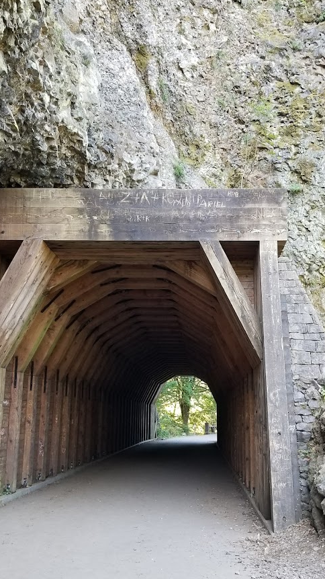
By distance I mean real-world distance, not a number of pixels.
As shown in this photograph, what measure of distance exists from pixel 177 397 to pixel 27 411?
2764 centimetres

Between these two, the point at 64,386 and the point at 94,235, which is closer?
the point at 94,235

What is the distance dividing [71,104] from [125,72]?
3.30 m

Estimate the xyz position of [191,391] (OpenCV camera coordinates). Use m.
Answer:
(2.01, 7.01, 34.05)

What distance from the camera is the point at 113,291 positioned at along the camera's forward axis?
1084cm

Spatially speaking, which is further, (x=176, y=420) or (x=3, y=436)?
(x=176, y=420)

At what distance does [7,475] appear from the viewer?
26.8 ft

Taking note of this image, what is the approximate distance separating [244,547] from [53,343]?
533 centimetres

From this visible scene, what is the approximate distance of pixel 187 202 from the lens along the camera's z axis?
7634 mm

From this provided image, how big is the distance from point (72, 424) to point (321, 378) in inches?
266

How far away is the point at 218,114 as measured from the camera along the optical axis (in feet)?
43.7

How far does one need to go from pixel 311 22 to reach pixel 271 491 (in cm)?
1260

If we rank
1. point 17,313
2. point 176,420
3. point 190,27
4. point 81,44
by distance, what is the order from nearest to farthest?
point 17,313, point 81,44, point 190,27, point 176,420

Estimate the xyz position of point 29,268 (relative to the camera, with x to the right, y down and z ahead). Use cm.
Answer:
(-195, -30, 736)

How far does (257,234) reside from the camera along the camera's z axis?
7.52 m

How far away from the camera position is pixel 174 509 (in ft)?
25.1

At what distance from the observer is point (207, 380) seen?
20246mm

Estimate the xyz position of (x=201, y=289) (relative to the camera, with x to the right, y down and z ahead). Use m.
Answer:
(0.70, 0.01, 9.06)

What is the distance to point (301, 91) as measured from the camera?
43.5ft

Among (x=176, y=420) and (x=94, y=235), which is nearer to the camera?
(x=94, y=235)

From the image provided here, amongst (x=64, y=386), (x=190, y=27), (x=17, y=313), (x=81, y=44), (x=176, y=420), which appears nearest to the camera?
(x=17, y=313)

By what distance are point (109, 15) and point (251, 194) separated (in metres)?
6.28

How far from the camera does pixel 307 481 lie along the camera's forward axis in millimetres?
6458
